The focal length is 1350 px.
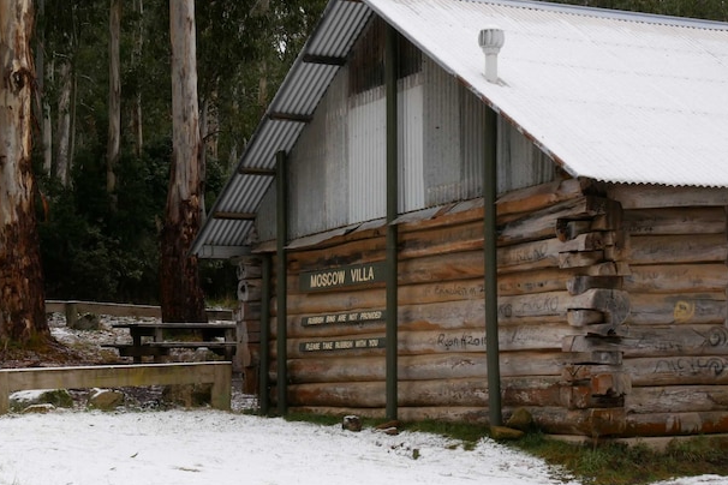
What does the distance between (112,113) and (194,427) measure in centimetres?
2300

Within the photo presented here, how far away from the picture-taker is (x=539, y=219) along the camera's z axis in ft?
41.5

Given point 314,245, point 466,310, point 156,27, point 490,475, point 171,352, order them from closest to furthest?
point 490,475 < point 466,310 < point 314,245 < point 171,352 < point 156,27

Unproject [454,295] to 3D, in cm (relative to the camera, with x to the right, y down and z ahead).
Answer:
(95, 56, 1418)

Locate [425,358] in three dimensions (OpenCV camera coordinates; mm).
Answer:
(670, 1255, 14643)

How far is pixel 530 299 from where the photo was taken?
12937 millimetres

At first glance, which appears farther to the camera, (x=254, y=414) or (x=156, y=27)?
(x=156, y=27)

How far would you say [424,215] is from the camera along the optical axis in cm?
1448

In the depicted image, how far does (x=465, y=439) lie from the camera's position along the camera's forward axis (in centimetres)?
1322

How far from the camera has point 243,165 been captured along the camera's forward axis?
57.2ft

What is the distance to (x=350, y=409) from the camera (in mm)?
16239

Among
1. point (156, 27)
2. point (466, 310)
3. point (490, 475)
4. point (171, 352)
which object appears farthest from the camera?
point (156, 27)

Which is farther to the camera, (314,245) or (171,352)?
(171,352)

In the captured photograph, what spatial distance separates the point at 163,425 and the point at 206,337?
27.4 feet

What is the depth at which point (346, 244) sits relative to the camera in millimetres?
16328

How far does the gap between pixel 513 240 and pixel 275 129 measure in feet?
16.3

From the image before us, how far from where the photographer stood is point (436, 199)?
14.5m

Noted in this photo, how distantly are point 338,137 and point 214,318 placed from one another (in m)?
11.3

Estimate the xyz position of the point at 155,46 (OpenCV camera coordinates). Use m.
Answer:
(-6.47, -6.10, 41.99)

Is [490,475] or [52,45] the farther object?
[52,45]

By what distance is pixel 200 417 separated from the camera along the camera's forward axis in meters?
16.4

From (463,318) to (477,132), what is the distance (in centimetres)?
193

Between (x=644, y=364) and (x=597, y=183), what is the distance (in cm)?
172
